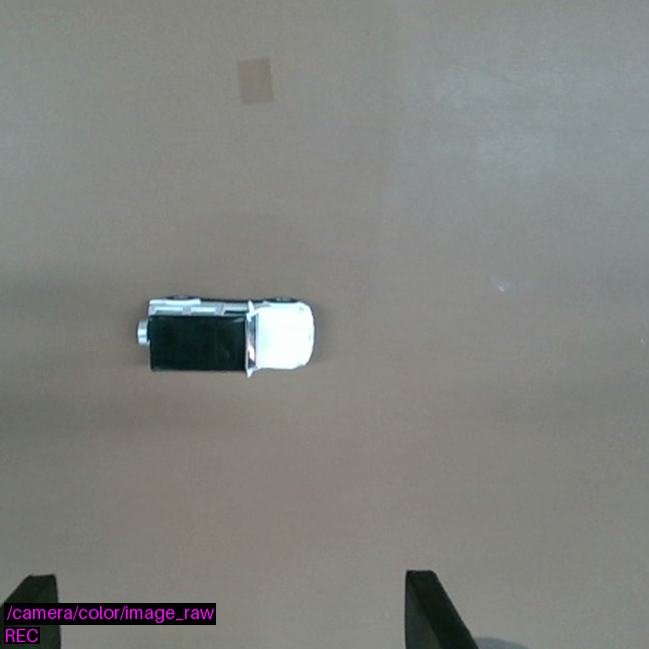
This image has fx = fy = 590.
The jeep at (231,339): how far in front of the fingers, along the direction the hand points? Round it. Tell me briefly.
Something like 27 centimeters.
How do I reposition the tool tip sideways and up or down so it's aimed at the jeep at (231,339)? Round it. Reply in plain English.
Needs 2 centimeters left and 6 centimeters up to point at the jeep at (231,339).
